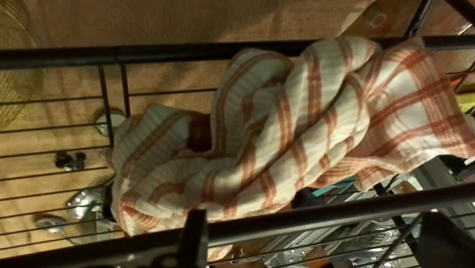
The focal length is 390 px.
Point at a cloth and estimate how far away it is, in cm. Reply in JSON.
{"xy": [323, 119], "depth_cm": 27.4}
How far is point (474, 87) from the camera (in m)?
0.713
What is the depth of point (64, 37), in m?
0.429
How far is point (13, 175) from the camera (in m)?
0.560
